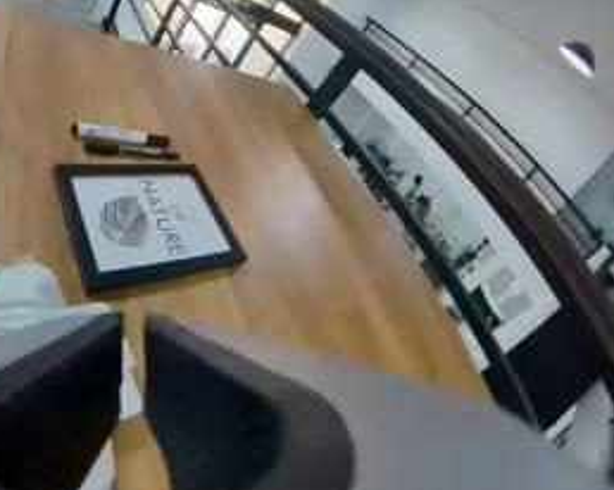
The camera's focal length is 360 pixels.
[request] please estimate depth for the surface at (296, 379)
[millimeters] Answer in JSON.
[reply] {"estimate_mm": 86}
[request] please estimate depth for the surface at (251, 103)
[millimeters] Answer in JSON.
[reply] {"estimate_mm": 712}
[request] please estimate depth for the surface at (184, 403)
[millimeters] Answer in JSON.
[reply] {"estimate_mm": 96}
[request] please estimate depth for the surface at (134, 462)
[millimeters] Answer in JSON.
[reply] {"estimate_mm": 249}
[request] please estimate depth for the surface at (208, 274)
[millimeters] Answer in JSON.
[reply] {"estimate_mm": 395}
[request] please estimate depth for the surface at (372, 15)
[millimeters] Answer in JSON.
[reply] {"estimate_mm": 5560}
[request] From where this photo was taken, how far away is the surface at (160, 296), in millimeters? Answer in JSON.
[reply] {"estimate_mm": 339}
